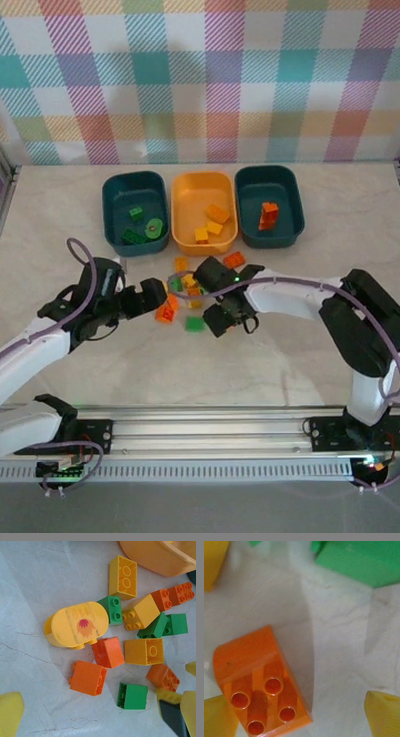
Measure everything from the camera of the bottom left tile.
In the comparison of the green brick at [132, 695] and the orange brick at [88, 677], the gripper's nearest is the orange brick.
